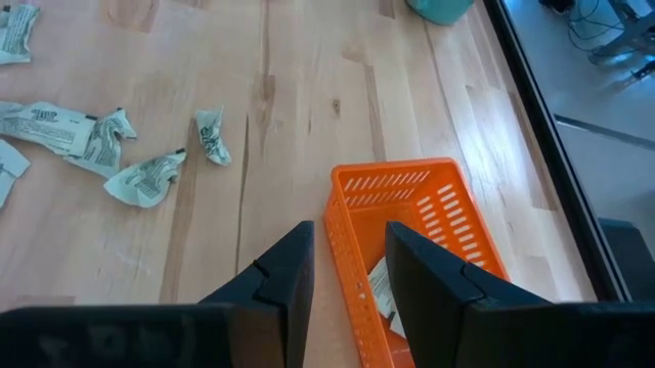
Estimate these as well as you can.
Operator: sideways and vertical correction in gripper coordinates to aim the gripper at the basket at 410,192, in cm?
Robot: In the tool frame, pointing the fingers straight at the basket at 410,192 calls for a shift of 6.1 cm right and 5.2 cm down.
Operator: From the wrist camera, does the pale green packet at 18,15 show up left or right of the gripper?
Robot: Pretty sure it's left.
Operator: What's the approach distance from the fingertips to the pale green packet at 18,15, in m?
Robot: Looks like 0.176 m.
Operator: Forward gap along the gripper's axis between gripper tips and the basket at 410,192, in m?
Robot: About 0.166 m.
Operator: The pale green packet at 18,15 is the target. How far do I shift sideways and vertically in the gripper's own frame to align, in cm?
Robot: Move the gripper 23.7 cm left and 8.5 cm up.
